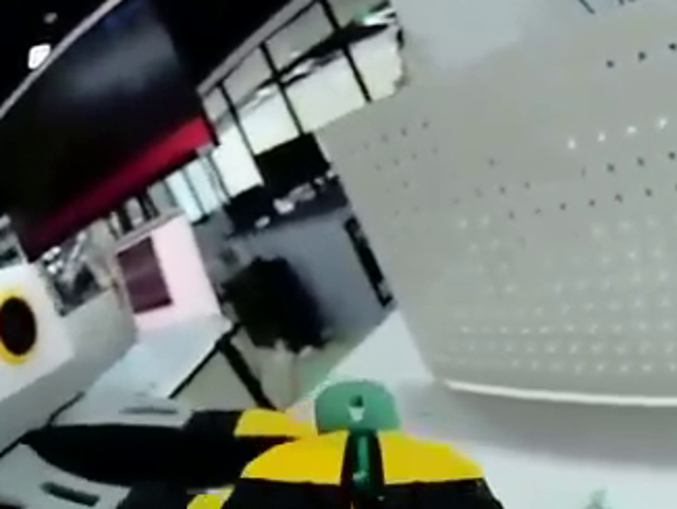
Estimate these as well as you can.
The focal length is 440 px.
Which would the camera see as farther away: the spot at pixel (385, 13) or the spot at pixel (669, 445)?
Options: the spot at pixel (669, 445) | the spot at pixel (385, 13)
the spot at pixel (385, 13)
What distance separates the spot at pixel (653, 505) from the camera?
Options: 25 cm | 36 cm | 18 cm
25 cm
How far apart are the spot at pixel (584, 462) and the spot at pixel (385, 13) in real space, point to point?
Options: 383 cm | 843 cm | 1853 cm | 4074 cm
383 cm
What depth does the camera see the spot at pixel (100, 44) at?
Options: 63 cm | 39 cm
63 cm
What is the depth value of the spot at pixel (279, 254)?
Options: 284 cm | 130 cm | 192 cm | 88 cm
284 cm
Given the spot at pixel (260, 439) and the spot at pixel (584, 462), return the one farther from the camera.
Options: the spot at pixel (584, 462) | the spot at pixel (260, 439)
the spot at pixel (584, 462)
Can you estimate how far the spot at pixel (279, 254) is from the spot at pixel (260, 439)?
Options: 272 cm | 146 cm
272 cm
